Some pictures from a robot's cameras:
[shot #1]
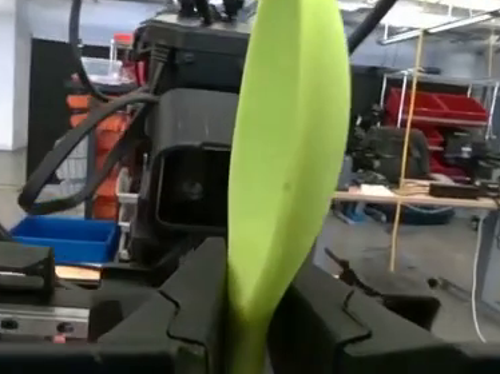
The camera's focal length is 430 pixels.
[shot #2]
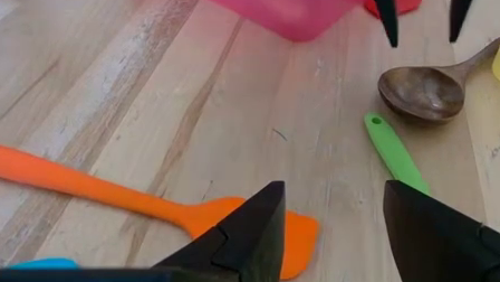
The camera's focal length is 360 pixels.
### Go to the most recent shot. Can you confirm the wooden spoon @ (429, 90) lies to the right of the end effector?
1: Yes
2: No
1: Yes

